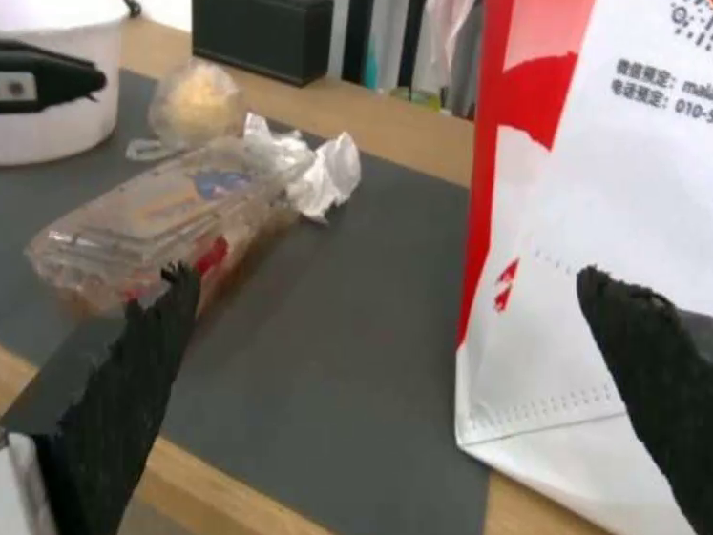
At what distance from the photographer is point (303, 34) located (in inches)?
29.24

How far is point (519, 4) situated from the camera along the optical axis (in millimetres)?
230

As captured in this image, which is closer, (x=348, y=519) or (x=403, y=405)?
(x=348, y=519)

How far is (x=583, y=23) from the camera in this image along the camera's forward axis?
20.3 centimetres

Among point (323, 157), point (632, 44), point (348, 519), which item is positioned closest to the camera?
point (632, 44)

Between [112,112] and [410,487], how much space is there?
0.43 metres

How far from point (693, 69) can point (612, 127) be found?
0.102 feet

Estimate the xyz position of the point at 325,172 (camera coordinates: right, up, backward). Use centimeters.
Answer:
(-3.1, 6.8, -44.8)

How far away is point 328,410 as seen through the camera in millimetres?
273

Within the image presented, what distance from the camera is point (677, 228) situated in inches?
7.57

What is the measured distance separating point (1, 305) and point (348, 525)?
0.777ft

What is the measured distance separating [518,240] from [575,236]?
26mm

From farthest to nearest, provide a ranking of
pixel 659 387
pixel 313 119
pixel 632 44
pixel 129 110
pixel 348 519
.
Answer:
pixel 313 119
pixel 129 110
pixel 348 519
pixel 632 44
pixel 659 387

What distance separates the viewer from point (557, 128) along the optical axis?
21.5 cm

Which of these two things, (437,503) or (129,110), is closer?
(437,503)

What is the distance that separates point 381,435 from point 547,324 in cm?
10.3

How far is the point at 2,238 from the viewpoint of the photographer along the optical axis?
328mm

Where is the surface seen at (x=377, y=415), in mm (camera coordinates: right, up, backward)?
(12, -66, -278)

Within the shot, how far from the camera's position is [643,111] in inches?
7.60

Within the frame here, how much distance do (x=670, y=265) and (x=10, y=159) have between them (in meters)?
0.49

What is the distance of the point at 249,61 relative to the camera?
78.5 centimetres

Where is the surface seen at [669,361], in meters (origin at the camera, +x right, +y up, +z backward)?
(0.064, -0.014, -0.095)

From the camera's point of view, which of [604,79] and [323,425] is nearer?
[604,79]
